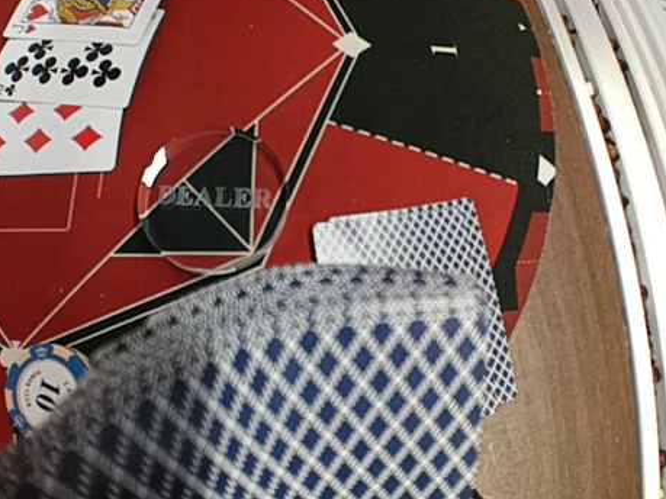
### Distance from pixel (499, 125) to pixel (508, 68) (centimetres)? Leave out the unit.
3.5

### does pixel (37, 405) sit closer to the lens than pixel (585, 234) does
Yes.

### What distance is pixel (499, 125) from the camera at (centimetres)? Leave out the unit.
21.1

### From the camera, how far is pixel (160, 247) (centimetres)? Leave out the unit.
18.3

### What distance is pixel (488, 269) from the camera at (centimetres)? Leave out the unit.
18.9

